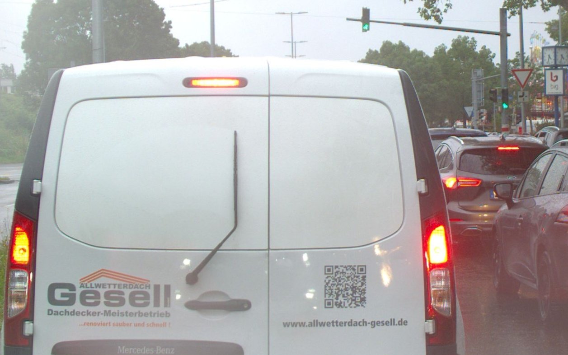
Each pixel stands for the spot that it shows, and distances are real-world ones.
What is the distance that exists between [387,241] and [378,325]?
0.30m

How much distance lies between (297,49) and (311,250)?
2.35 feet

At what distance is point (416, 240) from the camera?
5.51 m

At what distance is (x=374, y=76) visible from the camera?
223 inches

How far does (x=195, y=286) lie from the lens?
18.0ft

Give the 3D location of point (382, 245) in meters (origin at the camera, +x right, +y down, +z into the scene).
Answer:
(0.35, 0.24, 5.50)

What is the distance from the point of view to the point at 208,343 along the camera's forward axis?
548 cm

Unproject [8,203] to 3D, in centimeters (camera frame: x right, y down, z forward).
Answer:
(-99, 9, 561)

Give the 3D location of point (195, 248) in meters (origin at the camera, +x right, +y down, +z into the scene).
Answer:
(-0.31, 0.25, 5.49)

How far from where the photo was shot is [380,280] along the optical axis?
550 centimetres

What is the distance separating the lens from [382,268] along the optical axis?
18.0 ft

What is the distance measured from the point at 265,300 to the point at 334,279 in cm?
26

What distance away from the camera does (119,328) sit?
18.1ft

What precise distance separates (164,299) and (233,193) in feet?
1.47

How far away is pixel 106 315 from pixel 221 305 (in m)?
0.41

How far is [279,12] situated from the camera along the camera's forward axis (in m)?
5.47

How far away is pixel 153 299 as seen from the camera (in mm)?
5525

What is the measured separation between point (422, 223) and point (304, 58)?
722 mm
